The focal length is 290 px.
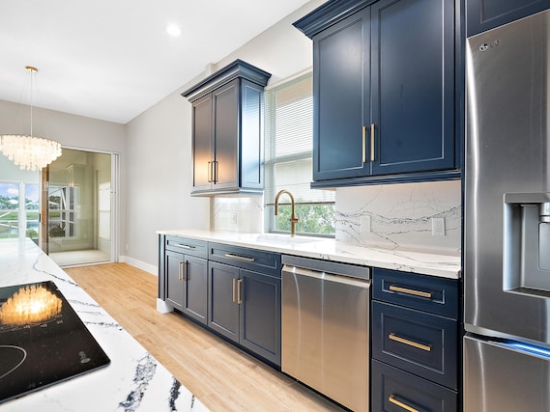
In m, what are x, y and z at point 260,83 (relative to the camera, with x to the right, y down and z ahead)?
(-0.15, -1.26, 3.02)

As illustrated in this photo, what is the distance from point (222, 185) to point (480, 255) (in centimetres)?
241

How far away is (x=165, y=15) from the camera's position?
2886mm

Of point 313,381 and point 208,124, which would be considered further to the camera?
point 208,124

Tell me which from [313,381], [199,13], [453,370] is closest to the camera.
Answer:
[453,370]

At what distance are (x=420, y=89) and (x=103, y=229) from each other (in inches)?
272

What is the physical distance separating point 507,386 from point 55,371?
141 cm

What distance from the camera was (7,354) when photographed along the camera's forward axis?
604mm

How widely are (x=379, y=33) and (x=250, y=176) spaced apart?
1674mm

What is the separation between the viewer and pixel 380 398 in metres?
1.49

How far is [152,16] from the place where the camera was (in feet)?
9.52

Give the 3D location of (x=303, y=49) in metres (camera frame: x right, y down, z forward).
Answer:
(0.27, -1.43, 2.70)

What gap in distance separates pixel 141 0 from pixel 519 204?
3234mm

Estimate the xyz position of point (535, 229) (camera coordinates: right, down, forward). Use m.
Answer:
(0.94, 0.08, 1.06)

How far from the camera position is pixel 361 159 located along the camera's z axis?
1.86m

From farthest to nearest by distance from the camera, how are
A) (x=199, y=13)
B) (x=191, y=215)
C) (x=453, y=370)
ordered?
(x=191, y=215) > (x=199, y=13) > (x=453, y=370)

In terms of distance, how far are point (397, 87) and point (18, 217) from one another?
6.81 metres

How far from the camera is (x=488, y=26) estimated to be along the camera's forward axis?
112 centimetres

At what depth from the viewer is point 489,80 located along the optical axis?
1.10 metres

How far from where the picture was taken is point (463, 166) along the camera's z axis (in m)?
1.18

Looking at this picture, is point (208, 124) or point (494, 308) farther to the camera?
point (208, 124)

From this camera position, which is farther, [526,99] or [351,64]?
[351,64]

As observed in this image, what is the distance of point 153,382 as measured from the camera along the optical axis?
1.69 ft
